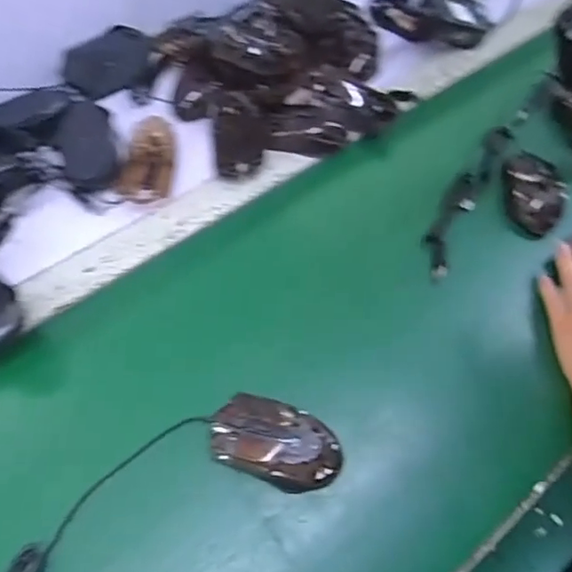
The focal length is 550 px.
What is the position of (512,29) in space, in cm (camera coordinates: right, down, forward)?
(34.6, -39.1, 84.2)

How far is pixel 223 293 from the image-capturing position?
0.563 meters

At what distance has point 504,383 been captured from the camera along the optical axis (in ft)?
1.722

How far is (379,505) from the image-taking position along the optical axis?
46.6 centimetres

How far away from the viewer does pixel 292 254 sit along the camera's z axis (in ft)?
1.866

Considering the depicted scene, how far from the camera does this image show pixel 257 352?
54.6 centimetres

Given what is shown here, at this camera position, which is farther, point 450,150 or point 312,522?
point 450,150

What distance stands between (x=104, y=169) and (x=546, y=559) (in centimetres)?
57.7

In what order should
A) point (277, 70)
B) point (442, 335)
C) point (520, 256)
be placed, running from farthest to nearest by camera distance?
1. point (277, 70)
2. point (520, 256)
3. point (442, 335)

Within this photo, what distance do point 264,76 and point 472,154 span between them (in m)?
0.273

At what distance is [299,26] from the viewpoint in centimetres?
72.6

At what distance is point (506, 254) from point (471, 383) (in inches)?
6.75

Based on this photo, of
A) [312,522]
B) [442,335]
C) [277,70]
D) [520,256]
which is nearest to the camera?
[312,522]

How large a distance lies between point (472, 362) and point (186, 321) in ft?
0.942

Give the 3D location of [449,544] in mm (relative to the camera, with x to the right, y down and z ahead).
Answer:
(134, 212, 451)

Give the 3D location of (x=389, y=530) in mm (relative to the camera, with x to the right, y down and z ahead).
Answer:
(86, 203, 458)

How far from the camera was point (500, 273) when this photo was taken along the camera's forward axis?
0.601 meters

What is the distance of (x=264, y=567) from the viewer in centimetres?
43.6

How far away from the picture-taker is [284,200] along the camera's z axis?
609 millimetres

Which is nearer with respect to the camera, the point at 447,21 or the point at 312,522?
the point at 312,522

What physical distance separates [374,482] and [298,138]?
15.61 inches

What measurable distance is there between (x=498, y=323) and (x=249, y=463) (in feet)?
0.951
